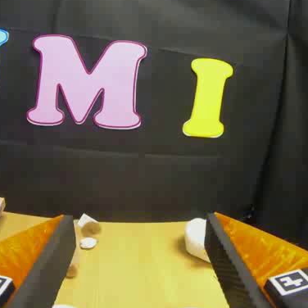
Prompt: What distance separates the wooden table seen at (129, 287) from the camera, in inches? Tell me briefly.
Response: Roughly 20 inches from the viewpoint.

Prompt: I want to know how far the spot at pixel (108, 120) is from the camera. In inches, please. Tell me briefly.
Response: 33 inches from the camera.

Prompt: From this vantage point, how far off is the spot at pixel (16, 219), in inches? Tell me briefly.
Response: Around 29 inches.

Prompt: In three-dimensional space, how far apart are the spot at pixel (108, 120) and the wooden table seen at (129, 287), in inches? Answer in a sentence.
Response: I'd say 22 inches.

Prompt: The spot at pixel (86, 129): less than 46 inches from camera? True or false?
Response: true

